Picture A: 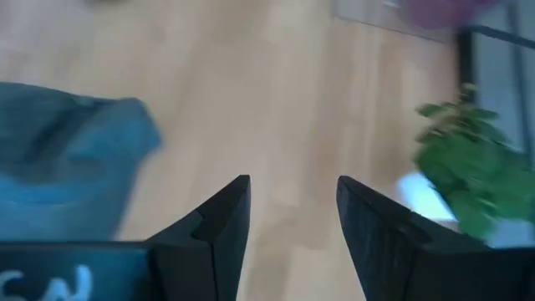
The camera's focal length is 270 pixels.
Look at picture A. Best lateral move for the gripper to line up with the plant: right.
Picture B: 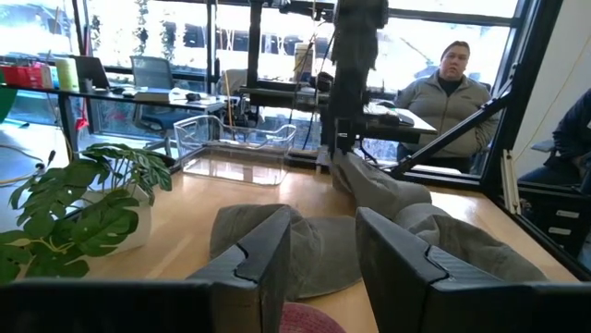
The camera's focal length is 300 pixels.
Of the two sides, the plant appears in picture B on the left.
